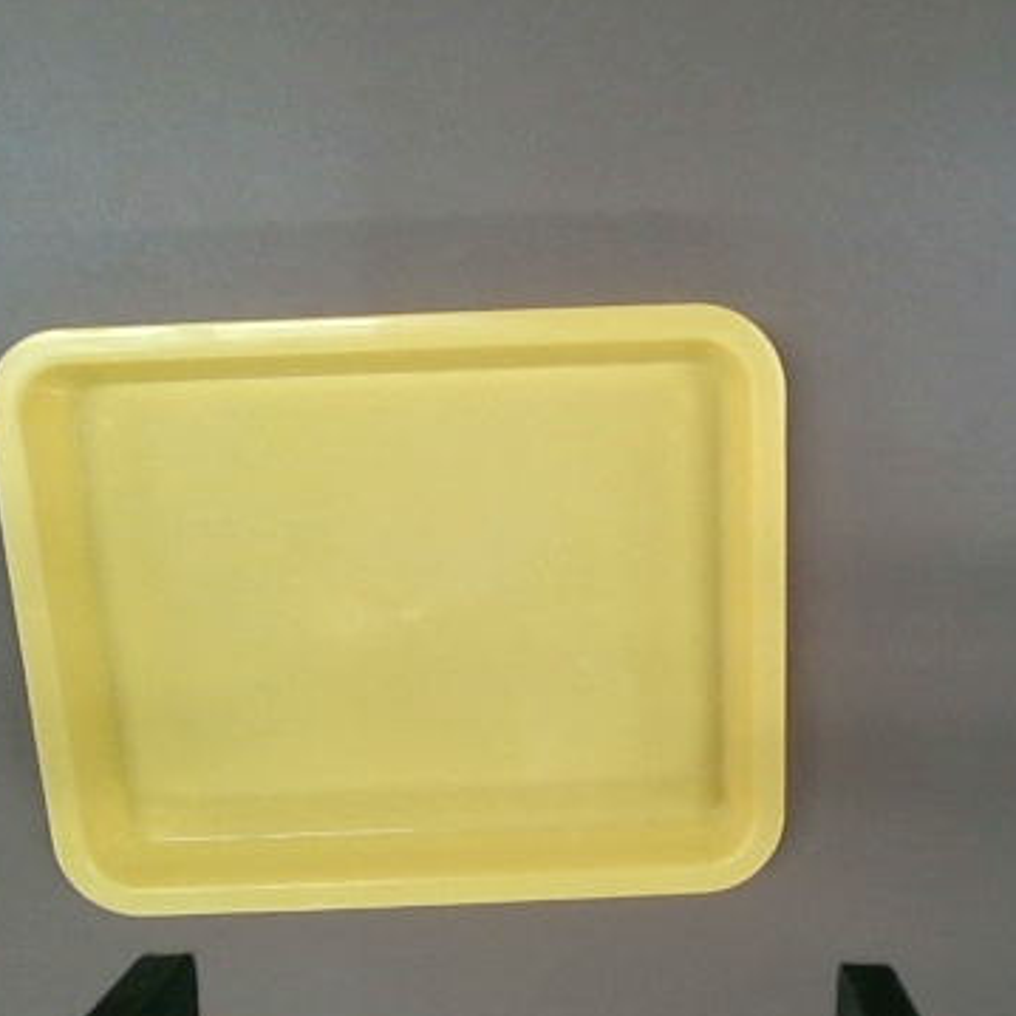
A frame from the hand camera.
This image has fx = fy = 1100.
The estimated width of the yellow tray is 33 cm.
